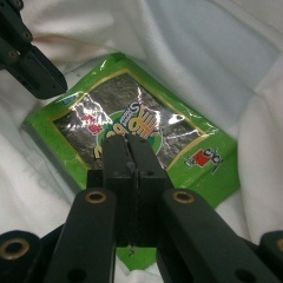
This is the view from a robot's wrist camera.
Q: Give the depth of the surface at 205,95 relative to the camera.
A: Its depth is about 19.7 centimeters.
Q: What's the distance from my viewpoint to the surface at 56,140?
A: That's 19.2 centimeters.
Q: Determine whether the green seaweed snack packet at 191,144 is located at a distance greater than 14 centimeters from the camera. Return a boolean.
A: True
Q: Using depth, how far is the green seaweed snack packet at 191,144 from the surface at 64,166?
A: It's about 9.4 centimeters.
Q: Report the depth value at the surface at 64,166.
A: It's roughly 18.3 centimeters from the lens.
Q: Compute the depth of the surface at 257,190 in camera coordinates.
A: About 17.8 centimeters from the camera.
